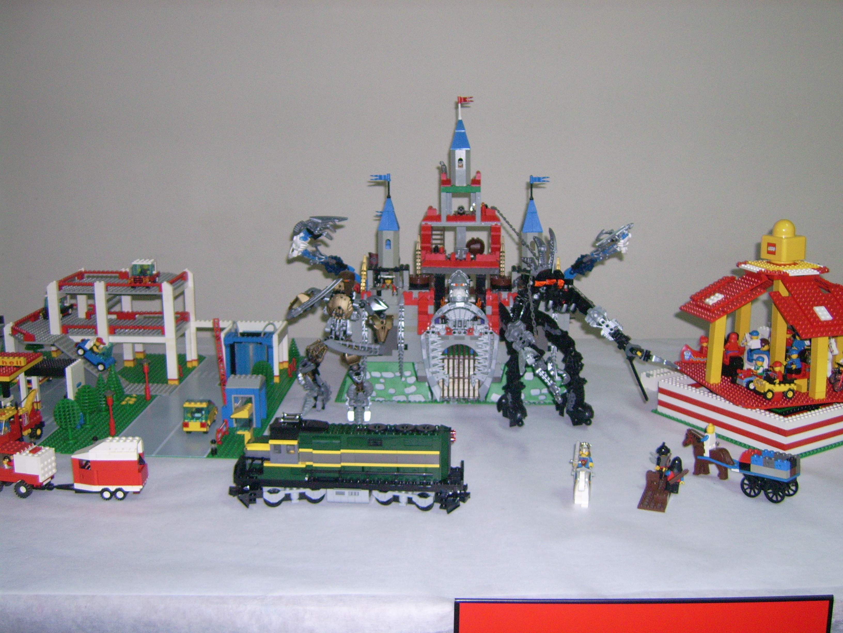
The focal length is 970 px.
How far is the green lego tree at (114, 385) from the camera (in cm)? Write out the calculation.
Edges: (109, 368), (120, 401)
Actual size: about 5.3 cm
Apparent size = sqrt((120 - 109)^2 + (401 - 368)^2) = 35 px
Distance from the camera = focal length * actual size / apparent size = 970 * 5.3 / 35 = 146.9 cm
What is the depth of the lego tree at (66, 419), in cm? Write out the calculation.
Edges: (68, 398), (68, 440)
Actual size: about 5.6 cm
Apparent size = 440 - 398 = 42 px
Distance from the camera = focal length * actual size / apparent size = 970 * 5.6 / 42 = 129.3 cm
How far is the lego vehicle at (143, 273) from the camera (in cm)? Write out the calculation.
Edges: (129, 273), (158, 273)
Actual size: about 4.8 cm
Apparent size = 158 - 129 = 29 px
Distance from the camera = focal length * actual size / apparent size = 970 * 4.8 / 29 = 160.6 cm
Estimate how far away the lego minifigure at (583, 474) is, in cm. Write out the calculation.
Edges: (580, 441), (584, 507)
Actual size: about 7.6 cm
Apparent size = sqrt((584 - 580)^2 + (507 - 441)^2) = 66 px
Distance from the camera = focal length * actual size / apparent size = 970 * 7.6 / 66 = 111.7 cm
